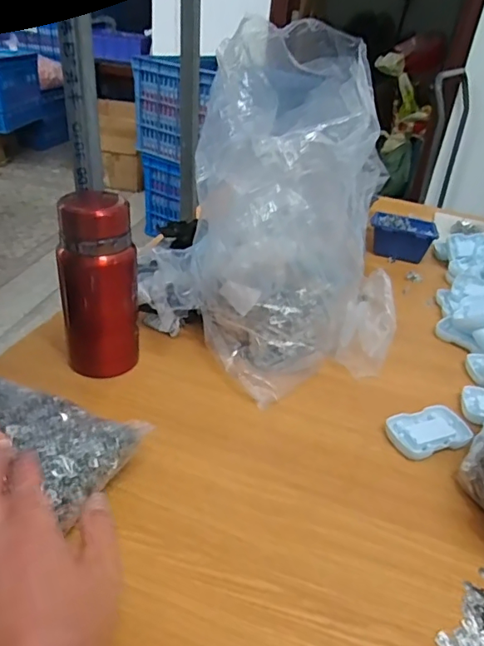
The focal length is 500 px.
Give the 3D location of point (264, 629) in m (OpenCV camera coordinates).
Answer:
(0.016, 0.225, 0.370)

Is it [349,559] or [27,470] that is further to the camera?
[349,559]

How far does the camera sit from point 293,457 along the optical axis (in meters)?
0.516

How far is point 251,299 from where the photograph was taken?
60.1 centimetres

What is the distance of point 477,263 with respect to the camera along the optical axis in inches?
33.52

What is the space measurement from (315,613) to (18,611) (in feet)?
0.741

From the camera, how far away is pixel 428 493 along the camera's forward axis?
0.497 meters

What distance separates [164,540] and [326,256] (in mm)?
366

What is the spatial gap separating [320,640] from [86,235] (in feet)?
1.361

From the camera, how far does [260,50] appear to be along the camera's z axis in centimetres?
57.8

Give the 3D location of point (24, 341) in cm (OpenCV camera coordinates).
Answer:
(-27.3, 2.3, 63.1)

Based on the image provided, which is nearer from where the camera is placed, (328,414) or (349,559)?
(349,559)

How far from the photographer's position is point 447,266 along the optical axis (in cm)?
91.3

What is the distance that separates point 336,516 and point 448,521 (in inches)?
4.29

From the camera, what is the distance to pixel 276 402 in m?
0.581

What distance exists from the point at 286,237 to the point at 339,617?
0.369m

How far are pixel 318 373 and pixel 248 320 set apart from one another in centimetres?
11.4

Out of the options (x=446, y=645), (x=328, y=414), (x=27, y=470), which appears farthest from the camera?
(x=328, y=414)

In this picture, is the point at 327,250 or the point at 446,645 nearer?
the point at 446,645

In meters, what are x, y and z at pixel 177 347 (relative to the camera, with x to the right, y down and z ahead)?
(-0.083, 0.031, 0.646)

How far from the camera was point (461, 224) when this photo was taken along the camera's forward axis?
3.563 ft

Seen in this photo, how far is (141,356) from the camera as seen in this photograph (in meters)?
0.632

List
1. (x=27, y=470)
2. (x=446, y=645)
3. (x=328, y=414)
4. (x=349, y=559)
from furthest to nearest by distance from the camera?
(x=328, y=414)
(x=349, y=559)
(x=446, y=645)
(x=27, y=470)
